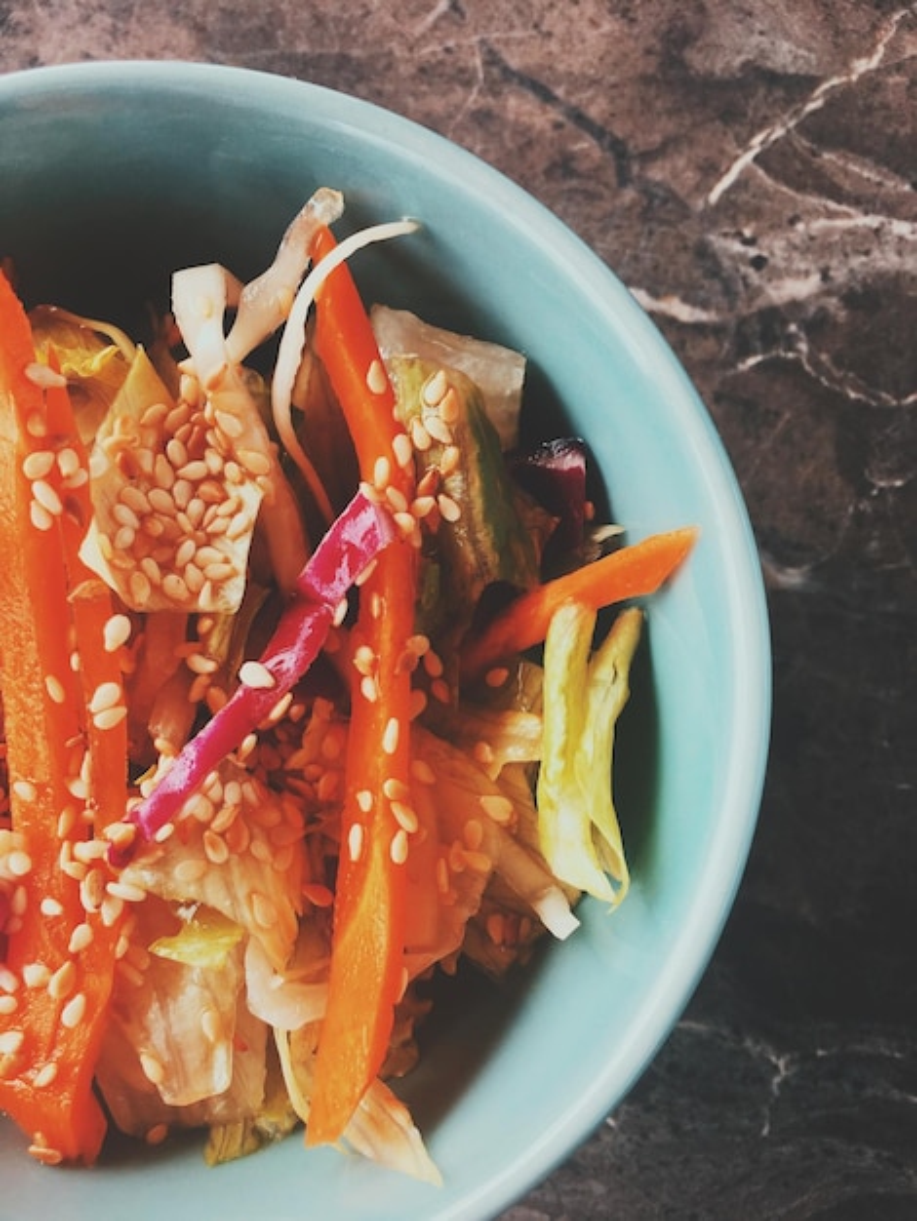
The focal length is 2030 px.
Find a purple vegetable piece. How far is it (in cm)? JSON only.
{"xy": [274, 664], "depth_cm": 18.5}
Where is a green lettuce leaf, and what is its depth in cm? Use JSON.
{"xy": [584, 751], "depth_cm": 18.9}
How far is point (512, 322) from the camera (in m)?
0.19
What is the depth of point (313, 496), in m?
0.20
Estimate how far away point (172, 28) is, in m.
0.23
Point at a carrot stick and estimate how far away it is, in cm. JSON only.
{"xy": [369, 738], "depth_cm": 18.7}
